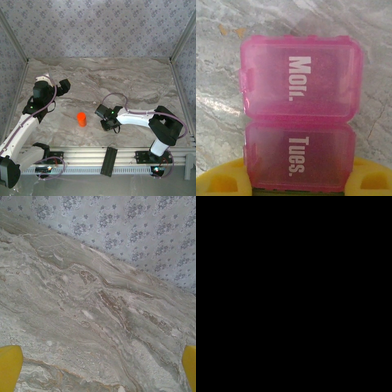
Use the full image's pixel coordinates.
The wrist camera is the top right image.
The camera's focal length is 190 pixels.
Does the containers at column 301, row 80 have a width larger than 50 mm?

no

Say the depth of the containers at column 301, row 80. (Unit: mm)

63

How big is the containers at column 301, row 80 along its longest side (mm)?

41

